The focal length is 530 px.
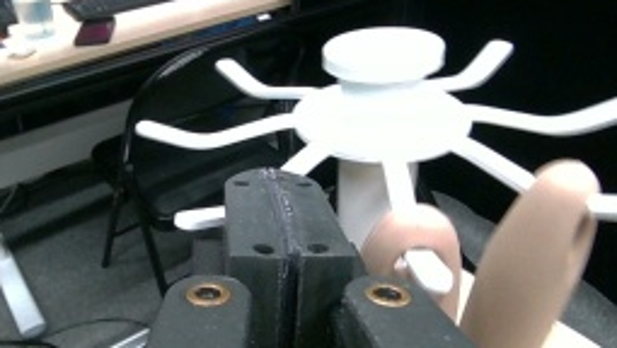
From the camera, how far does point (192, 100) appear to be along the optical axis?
1.108 meters

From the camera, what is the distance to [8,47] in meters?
1.105

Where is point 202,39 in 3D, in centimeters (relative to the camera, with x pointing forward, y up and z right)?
(105.2, 26.7, -21.5)

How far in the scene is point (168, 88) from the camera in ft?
3.277

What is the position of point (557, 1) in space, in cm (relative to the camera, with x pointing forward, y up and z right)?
(124.1, 36.6, 52.4)

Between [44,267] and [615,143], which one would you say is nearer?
[615,143]

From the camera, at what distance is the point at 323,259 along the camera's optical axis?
0.086 m

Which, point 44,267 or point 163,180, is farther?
point 44,267

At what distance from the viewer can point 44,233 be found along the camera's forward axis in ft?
5.716

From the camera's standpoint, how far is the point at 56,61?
3.415 ft

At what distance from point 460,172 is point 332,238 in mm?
1617

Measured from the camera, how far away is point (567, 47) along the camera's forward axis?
1264mm

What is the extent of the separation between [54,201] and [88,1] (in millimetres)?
876

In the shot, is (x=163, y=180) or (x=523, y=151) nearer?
(x=163, y=180)

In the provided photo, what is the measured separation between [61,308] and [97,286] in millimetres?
127

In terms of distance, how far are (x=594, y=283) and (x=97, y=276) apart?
1.395m

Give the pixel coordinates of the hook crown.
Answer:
(390, 107)

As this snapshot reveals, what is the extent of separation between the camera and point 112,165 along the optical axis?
50.80 inches
